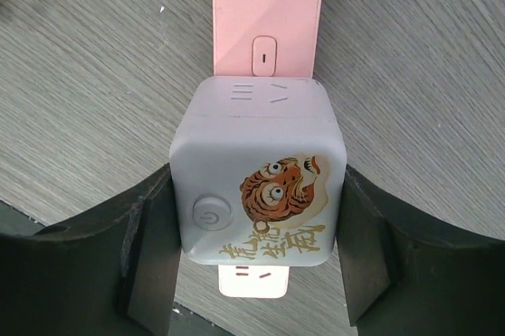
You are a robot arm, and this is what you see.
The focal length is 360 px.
- What gripper opening do I need for the white tiger-print adapter seen at [259, 152]?
- 5.4cm
